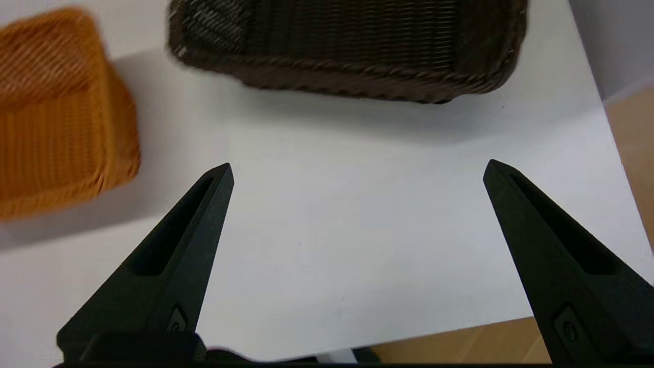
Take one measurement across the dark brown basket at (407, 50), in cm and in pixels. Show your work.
True span ≈ 30.1 cm
Edge pixels: (171, 51), (518, 51)
Span in pixels = 518 - 171 = 347 px
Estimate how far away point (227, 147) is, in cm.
39.4
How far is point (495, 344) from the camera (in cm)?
32.5
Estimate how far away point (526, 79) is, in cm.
35.6
